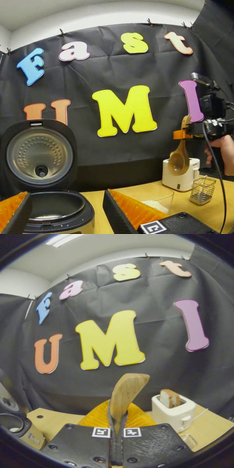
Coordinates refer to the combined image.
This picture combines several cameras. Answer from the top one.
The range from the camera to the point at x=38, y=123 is 31.2 centimetres.
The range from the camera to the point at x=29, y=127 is 30.3 centimetres.
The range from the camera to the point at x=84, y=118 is 78.0 centimetres.
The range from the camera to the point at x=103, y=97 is 79.4 centimetres.
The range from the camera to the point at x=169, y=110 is 78.4 centimetres.
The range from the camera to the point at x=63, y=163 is 36.7 centimetres.
